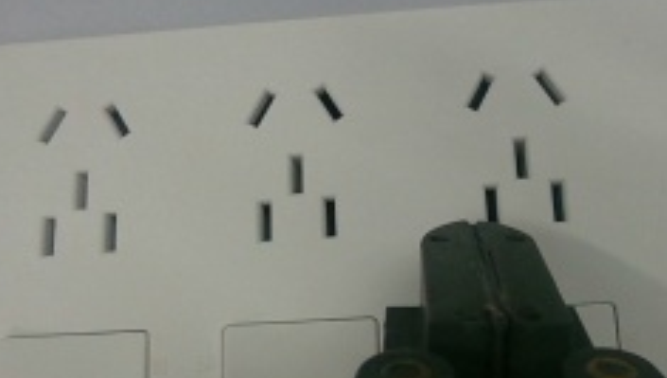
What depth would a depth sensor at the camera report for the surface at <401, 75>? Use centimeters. 12.6 cm
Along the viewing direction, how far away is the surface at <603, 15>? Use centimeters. 12.1 cm
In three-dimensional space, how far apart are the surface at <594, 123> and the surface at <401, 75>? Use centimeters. 3.9 cm
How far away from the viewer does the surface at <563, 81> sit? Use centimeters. 11.9 cm
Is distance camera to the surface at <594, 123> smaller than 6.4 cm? no
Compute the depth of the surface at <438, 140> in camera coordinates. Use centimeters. 12.1 cm
